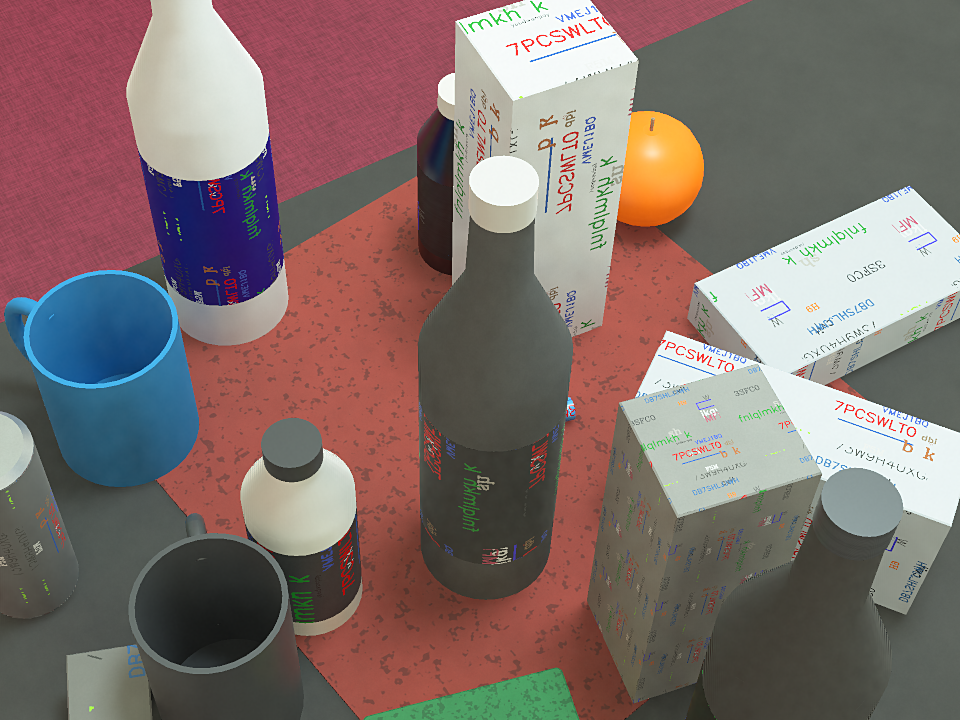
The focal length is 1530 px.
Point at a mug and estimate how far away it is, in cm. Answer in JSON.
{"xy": [105, 348], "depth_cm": 93.6}
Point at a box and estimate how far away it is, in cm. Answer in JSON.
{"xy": [552, 120], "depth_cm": 82.1}
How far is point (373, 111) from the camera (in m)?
2.17
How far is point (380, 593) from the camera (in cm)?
87.3
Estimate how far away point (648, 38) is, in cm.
228.0
